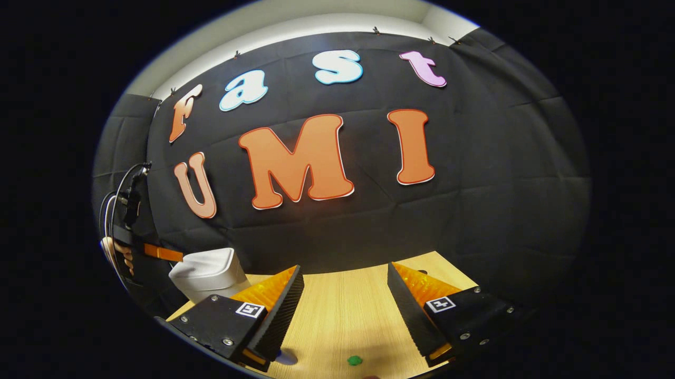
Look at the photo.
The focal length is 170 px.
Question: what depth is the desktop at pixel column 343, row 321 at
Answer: 12.9 in.

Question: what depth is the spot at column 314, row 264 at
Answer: 24.3 in.

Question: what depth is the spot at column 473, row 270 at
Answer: 25.8 in.

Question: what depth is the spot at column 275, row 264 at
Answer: 24.2 in.

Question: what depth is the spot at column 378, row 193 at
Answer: 22.1 in.

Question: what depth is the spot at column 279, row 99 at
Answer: 19.0 in.

